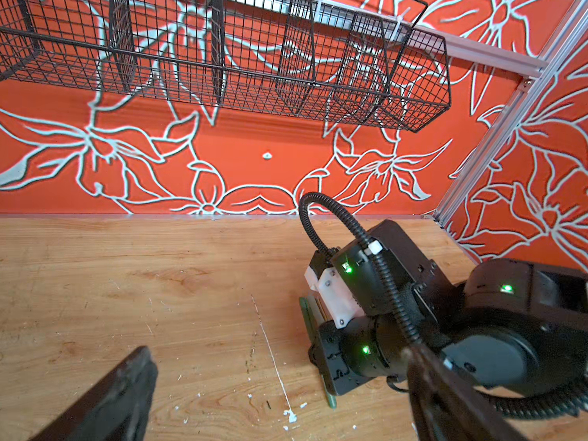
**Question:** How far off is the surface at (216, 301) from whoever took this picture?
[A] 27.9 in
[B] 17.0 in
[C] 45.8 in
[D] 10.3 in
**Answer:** [B]

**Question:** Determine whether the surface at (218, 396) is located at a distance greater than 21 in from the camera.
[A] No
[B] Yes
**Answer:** [A]

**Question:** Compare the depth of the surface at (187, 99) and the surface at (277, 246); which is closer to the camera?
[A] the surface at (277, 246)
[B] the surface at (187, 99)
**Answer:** [B]

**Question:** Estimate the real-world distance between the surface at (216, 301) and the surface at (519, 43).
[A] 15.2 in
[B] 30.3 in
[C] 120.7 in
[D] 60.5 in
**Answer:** [B]

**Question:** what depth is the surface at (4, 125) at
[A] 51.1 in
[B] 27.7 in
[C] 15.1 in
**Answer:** [C]

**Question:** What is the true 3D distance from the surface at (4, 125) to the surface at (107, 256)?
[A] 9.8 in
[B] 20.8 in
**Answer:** [A]

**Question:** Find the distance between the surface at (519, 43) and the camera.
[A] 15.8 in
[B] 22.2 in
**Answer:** [B]

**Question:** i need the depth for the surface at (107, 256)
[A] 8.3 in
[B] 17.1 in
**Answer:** [B]

